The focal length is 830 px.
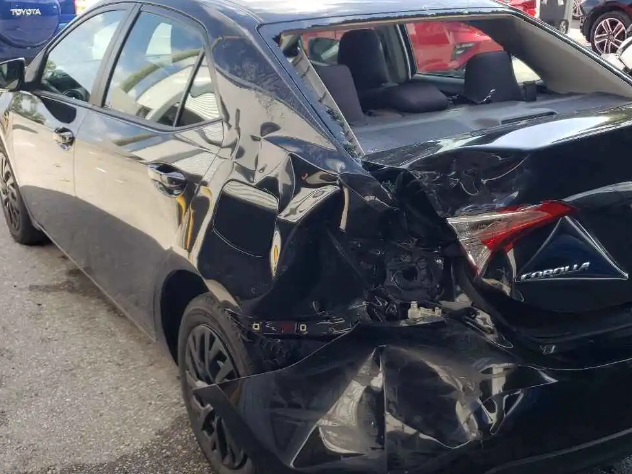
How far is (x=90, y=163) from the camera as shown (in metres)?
3.77

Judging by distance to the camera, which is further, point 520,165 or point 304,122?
point 304,122

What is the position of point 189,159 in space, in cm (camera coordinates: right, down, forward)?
(-44, -27, 295)

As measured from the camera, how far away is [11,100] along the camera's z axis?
5011mm

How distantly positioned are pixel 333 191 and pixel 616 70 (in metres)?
1.70

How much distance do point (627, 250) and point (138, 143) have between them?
1943 mm

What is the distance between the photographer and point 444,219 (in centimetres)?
215

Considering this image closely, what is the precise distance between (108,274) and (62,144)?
73 centimetres

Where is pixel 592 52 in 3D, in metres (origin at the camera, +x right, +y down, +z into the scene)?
(1.18, -0.79, 3.47)

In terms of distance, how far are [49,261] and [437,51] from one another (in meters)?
2.73

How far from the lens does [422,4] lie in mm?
3286

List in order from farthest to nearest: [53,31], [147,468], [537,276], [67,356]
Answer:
[53,31], [67,356], [147,468], [537,276]

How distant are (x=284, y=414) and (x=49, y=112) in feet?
8.66

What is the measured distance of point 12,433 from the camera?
3.49m

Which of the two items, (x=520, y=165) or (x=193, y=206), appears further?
(x=193, y=206)

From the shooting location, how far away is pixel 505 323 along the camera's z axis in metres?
2.15

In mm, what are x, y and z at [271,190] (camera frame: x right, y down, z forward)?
(-132, -140, 2526)

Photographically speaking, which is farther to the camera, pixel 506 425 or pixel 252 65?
pixel 252 65

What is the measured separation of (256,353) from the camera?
255cm

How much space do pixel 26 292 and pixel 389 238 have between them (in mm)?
3227

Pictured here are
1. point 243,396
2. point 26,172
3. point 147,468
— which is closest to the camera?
point 243,396

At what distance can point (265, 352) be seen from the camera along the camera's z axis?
2531mm

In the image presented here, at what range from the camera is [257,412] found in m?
2.43
